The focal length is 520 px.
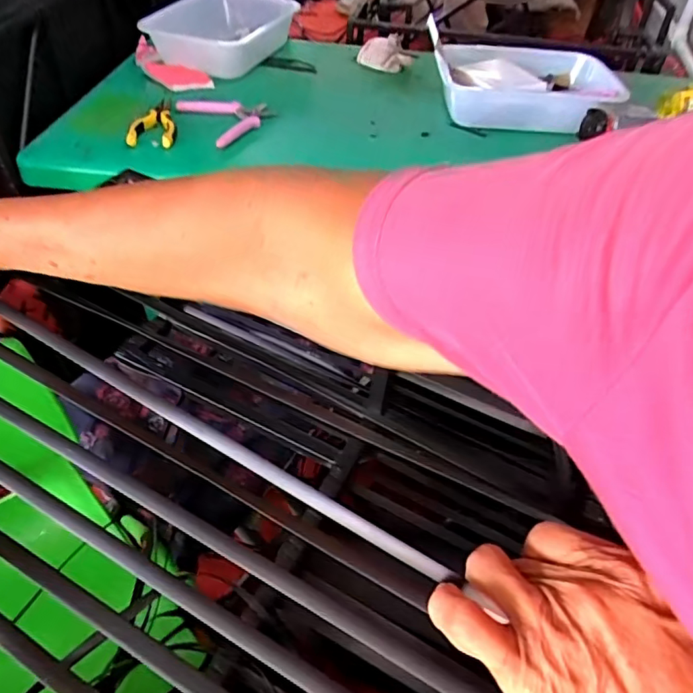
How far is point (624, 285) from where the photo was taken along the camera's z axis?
0.472 ft

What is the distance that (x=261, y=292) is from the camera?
271mm

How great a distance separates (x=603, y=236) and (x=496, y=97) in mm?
748

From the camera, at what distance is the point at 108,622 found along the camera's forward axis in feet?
0.726

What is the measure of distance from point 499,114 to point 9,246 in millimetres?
746

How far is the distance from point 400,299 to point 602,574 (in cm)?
13.4

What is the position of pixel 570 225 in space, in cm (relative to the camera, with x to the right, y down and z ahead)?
(6.6, -3.6, 15.3)

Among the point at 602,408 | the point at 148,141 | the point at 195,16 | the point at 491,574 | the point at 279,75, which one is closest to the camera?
the point at 602,408

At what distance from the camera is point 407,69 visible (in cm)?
93.8

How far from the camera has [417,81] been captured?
3.004 ft

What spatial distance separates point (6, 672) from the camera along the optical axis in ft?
1.175

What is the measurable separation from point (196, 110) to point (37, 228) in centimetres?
60.2

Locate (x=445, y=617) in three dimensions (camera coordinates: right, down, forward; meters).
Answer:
(0.039, 0.107, 0.205)

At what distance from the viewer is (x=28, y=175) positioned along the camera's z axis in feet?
2.363

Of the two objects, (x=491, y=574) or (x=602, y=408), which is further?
(x=491, y=574)

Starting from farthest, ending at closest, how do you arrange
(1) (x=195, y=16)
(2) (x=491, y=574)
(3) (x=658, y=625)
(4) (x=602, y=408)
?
(1) (x=195, y=16)
(2) (x=491, y=574)
(3) (x=658, y=625)
(4) (x=602, y=408)

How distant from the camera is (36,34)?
2.465 feet

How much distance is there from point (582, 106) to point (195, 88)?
2.070 ft

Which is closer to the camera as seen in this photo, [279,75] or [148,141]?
[148,141]

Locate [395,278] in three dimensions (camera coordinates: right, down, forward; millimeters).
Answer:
(19, -26, 199)

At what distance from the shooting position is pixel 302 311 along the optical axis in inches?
10.45

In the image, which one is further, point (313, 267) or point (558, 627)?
point (313, 267)
